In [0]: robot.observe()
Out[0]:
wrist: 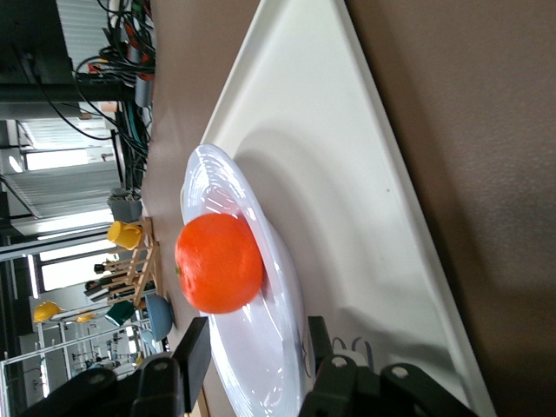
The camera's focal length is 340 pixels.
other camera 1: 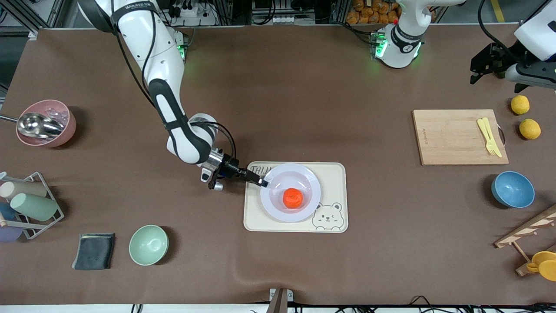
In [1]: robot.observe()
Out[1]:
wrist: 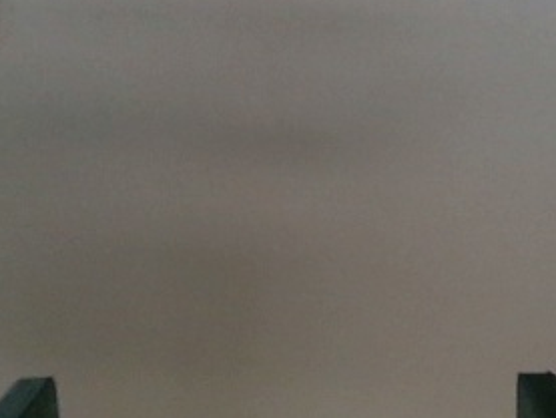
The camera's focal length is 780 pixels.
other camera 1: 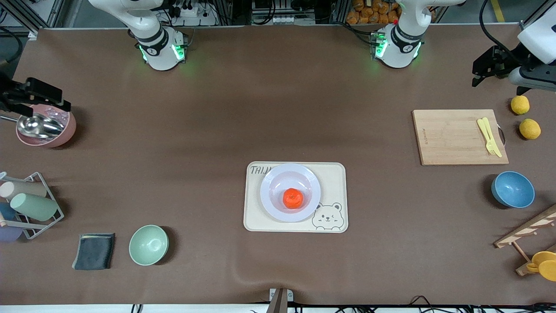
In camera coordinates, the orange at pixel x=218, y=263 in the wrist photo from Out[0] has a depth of 22.9 cm.
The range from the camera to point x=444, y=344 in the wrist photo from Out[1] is 70.8 cm.
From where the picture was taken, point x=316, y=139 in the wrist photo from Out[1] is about 66.5 cm away.
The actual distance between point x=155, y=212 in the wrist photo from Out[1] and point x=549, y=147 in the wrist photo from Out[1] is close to 35.1 cm.
